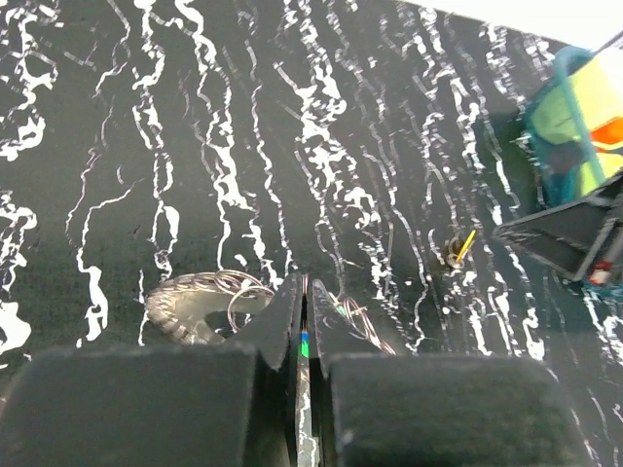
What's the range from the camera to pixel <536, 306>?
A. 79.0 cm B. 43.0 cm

B.

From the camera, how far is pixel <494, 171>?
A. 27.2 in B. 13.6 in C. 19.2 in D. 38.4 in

C.

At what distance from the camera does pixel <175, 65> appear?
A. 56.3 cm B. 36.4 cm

B.

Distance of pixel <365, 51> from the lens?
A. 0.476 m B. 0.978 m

A.

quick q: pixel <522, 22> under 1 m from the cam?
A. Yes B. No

A.

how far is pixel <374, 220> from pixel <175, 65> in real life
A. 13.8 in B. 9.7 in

B.

